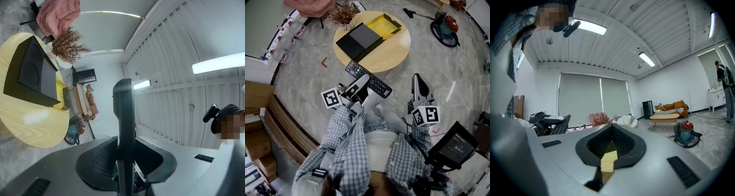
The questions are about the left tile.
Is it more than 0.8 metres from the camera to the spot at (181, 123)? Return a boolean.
true
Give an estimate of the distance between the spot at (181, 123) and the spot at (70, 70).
4.5 metres
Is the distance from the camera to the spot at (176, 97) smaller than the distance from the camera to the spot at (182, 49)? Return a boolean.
false
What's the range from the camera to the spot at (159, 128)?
2.6 metres
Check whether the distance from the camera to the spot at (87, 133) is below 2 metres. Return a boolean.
false
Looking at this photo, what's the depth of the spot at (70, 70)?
2.6 metres
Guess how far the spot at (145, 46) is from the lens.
2.3 metres
